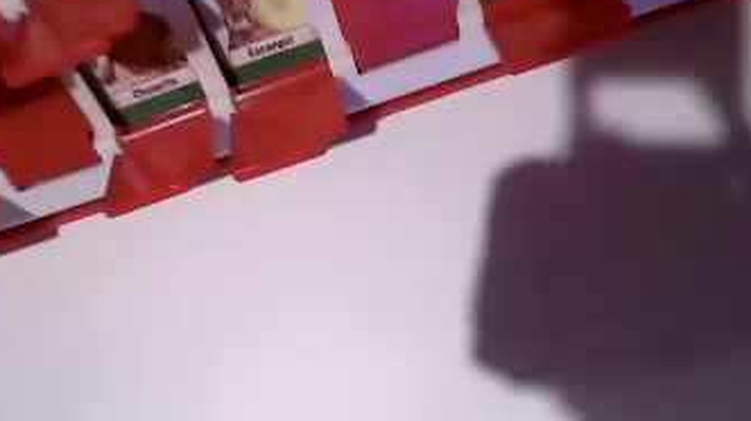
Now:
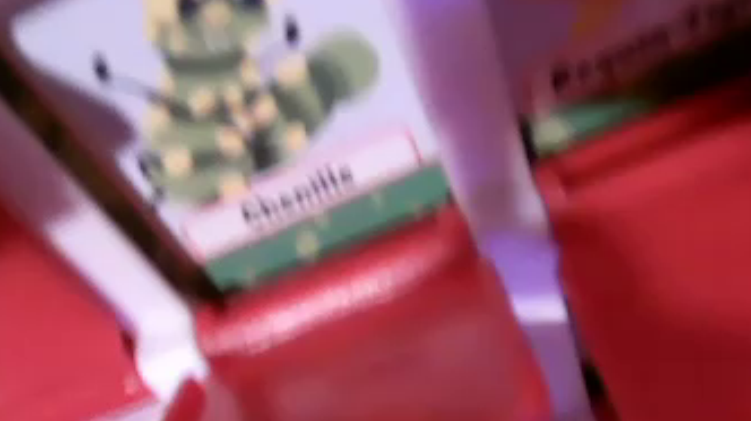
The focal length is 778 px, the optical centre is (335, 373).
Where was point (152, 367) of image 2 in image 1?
out of view
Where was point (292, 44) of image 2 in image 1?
out of view
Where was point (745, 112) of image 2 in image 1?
out of view
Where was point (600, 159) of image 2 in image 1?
out of view
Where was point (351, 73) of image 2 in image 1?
out of view
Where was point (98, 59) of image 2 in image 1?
out of view
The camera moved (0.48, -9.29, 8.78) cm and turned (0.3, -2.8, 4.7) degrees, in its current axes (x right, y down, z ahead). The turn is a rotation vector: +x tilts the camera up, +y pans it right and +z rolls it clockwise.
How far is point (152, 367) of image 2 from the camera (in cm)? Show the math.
In image 1: out of view, so can't triangulate
Depth by eye ≈ 7.0 cm
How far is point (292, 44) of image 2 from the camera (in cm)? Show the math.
In image 1: out of view, so can't triangulate
Depth by eye ≈ 5.6 cm
